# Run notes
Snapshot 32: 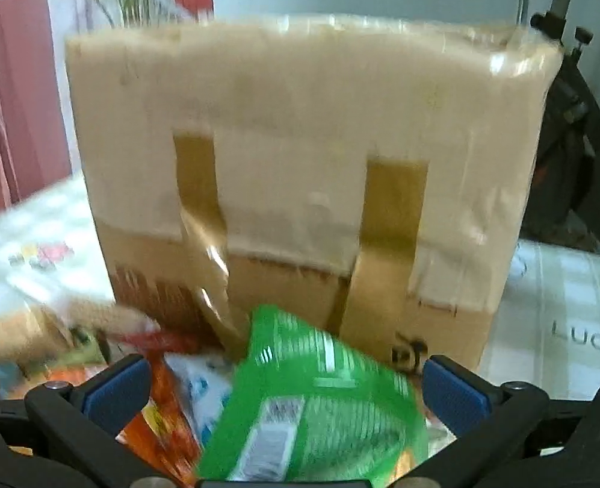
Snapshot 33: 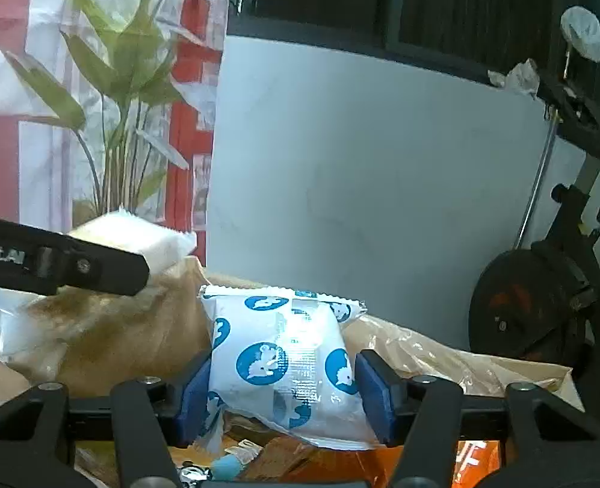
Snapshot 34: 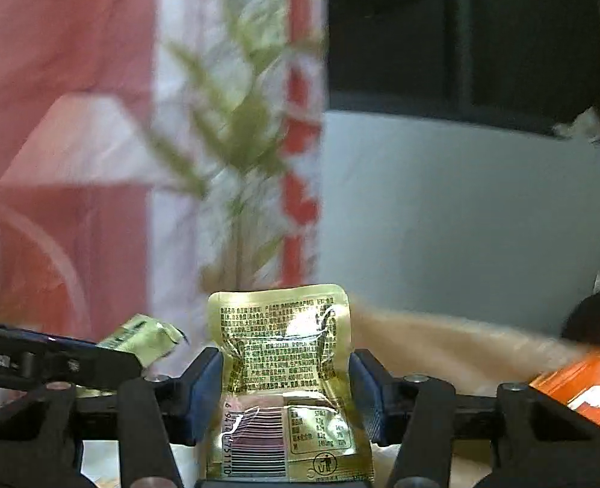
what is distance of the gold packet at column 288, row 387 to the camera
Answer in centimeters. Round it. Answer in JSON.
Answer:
{"value_cm": 13}
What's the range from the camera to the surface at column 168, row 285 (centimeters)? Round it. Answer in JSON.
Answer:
{"value_cm": 65}
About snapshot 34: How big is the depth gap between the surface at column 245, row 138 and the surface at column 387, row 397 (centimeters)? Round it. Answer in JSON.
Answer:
{"value_cm": 62}
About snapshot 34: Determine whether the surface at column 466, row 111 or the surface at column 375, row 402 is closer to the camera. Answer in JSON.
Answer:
{"value": "surface at column 375, row 402"}
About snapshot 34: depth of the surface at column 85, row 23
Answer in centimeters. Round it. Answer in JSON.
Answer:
{"value_cm": 48}
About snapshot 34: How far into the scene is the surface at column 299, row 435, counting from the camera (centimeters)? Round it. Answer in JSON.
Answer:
{"value_cm": 12}
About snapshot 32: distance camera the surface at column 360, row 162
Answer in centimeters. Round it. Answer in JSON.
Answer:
{"value_cm": 20}
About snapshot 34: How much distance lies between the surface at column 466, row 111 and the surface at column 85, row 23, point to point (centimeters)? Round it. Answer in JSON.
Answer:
{"value_cm": 115}
